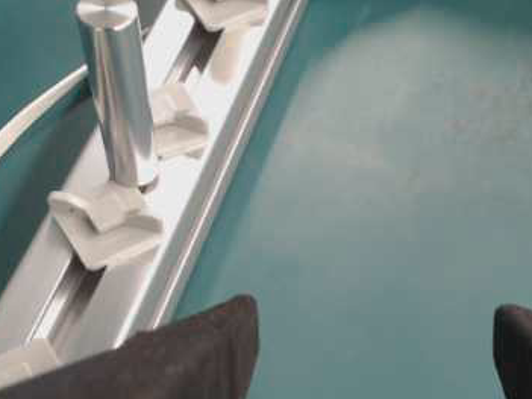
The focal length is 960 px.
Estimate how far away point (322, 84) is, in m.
0.30
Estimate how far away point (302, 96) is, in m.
0.29
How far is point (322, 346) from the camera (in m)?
0.25
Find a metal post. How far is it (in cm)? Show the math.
Pixel: (106, 12)
Edge pixels: (92, 93), (146, 84)
Apparent span = √((146 - 92)² + (93 - 84)²) = 55 px
Actual span ≈ 1.1 cm
Distance from the camera = focal length · actual span / apparent span = 960 · 1.1 / 55 = 19.2 cm
